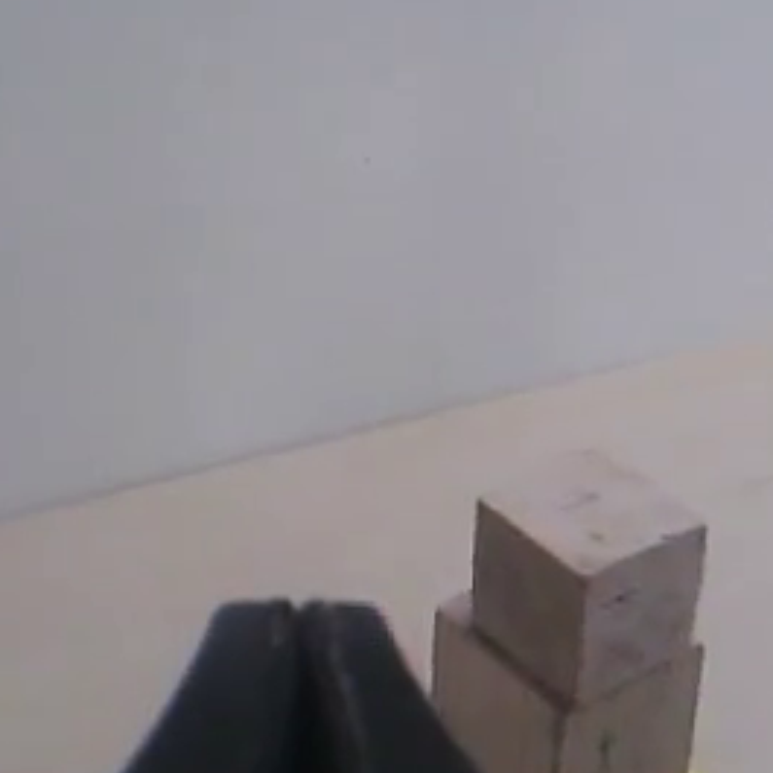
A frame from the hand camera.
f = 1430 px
With the camera held level facing north, which way from centre lies the small wood cube at 587,552, west or east? east
Would shoving the large pale wood cube at 576,771 rightward bring it closer to the middle of the picture? no
If each object's y is its pixel distance from the top edge of the image, which is farther from zero, the large pale wood cube at 576,771 or the small wood cube at 587,552? the large pale wood cube
Using top-left origin pixel coordinates, which of the large pale wood cube at 576,771 or the small wood cube at 587,552 has the maximum vertical coordinate? the large pale wood cube
